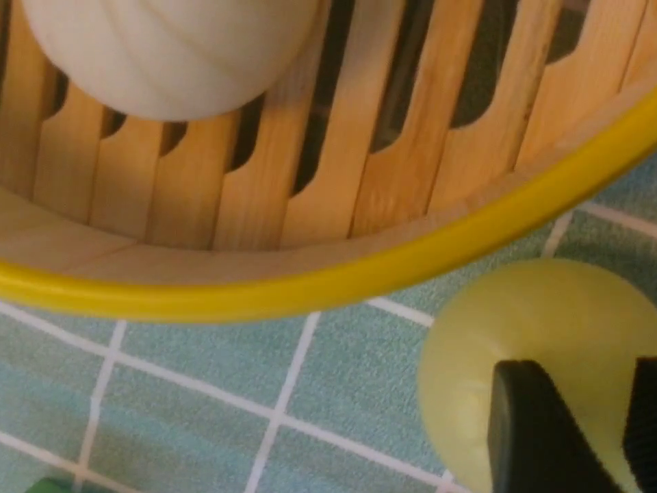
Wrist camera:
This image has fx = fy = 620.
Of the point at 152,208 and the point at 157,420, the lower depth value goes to the point at 152,208.
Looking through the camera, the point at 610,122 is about 8.7 cm away.
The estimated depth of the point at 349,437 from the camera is 16.8 cm.
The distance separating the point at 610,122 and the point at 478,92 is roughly 4.4 cm.
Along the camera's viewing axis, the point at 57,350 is 18.0 cm out.
